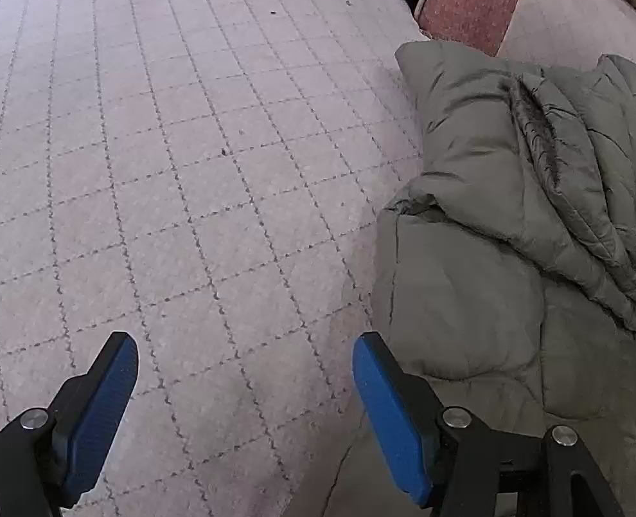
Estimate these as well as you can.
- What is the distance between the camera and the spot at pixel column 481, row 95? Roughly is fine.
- 24 cm
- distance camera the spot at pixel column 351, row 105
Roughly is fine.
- 28 cm
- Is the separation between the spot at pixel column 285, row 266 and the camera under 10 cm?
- no
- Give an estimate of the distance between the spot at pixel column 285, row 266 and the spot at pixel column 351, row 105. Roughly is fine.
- 15 cm
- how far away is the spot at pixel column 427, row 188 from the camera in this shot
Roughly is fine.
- 21 cm
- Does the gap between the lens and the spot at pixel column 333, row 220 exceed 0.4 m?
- no
